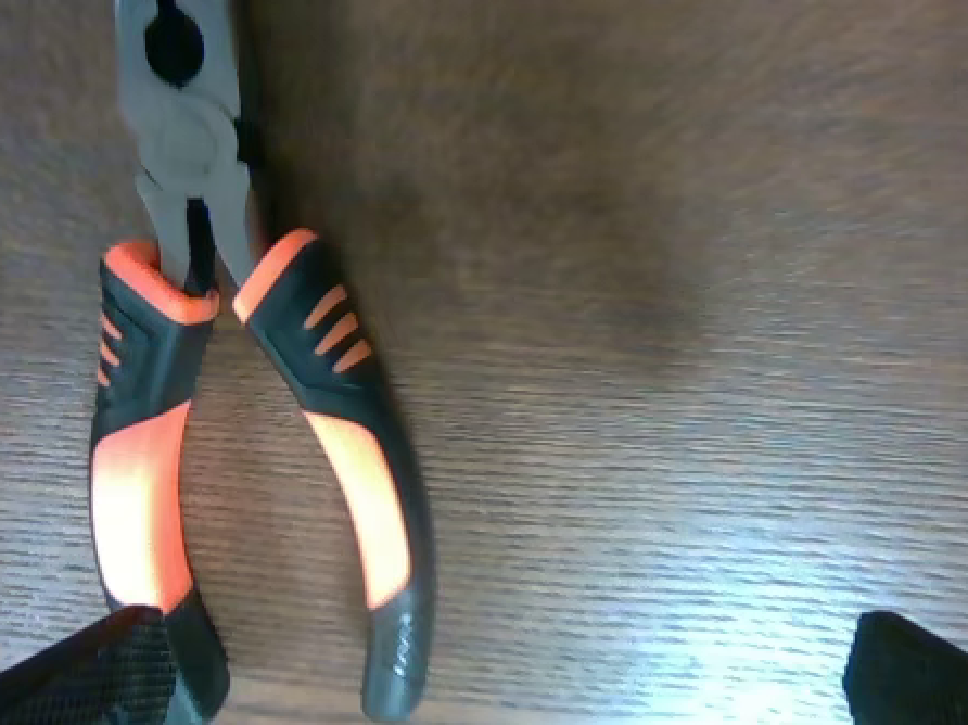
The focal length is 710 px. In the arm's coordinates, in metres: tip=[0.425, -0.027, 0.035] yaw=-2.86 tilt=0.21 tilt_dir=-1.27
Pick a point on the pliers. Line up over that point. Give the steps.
Pliers: at (183, 100)
Going straight down, the gripper lands at: (509, 515)
Error right in the image ≈ -0.050 m
Error up in the image ≈ 0.074 m
Image right, in the arm's axes = (cos(yaw), sin(yaw)) = (cos(-2.86), sin(-2.86)) = (-0.961, -0.278)
Image up, in the arm's axes = (-sin(yaw), cos(yaw)) = (0.278, -0.961)
Move = error right × image right + error up × image up = -0.050 × (-0.961, -0.278) + 0.074 × (0.278, -0.961) = (0.069, -0.057) m
Target = tip + move = (0.425, -0.027) + (0.069, -0.057) = (0.494, -0.084) m
Length of the move = √(0.069² + (-0.057)²) = 0.089 m
Lined up to begin with (within 0.02 m)? 0.089 ≥ 0.02, so no
